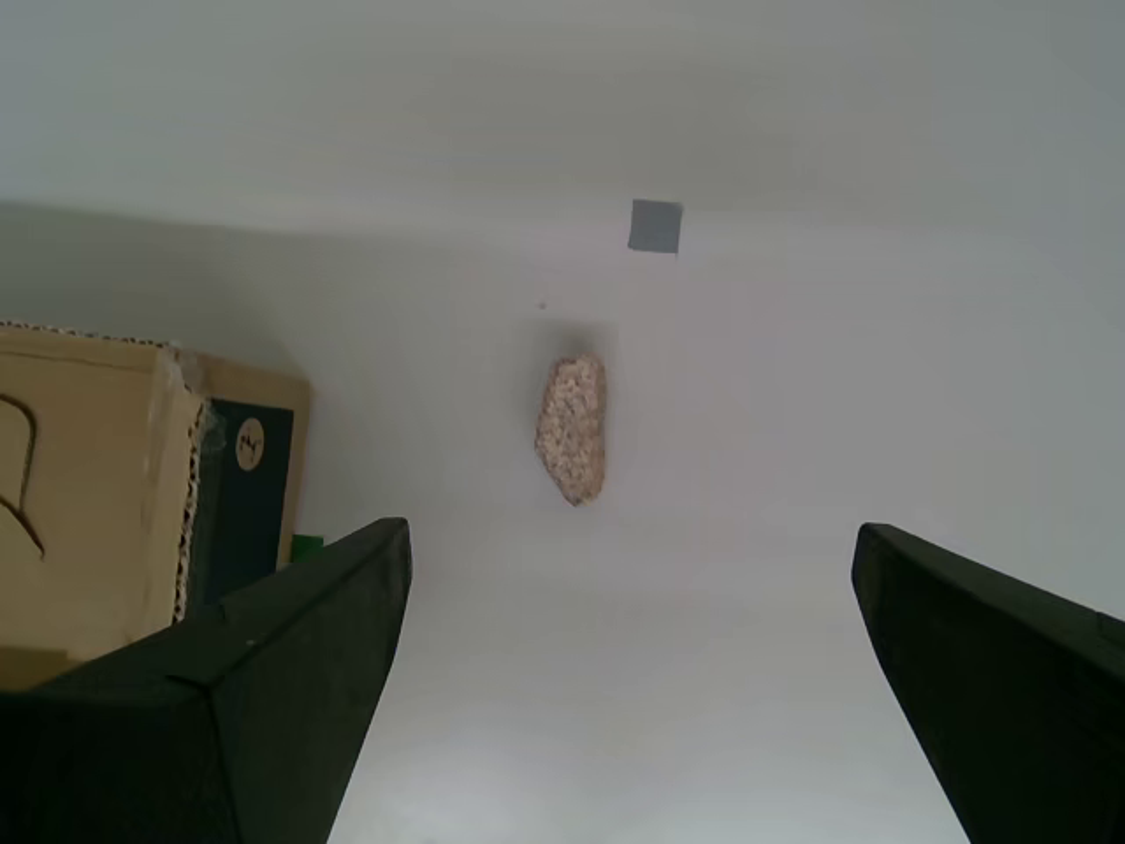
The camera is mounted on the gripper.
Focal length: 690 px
The real-world length of the pinkish rough rock comes to approximately 6.5 cm.
The pinkish rough rock lies at roughly 30.0 cm from the camera.
